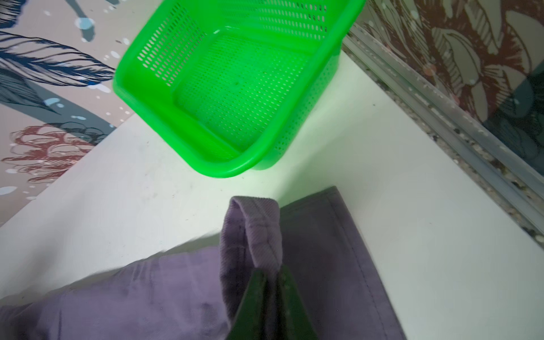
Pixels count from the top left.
Straight-line range from the fingertips to the green basket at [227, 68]: 14.4 inches.
